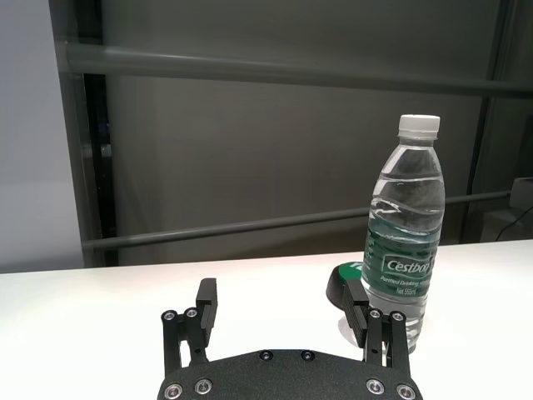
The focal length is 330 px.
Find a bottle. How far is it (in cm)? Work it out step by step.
Location: (405, 216)
Opposite edges: (368, 225), (438, 236)
Apparent size = sqrt((438 - 368)^2 + (236 - 225)^2) = 71 px
Physical size: about 6.0 cm
Depth = focal length * physical size / apparent size = 330 * 6.0 / 71 = 27.9 cm
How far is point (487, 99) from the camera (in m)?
1.198
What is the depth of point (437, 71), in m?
1.076
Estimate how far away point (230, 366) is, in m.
0.104
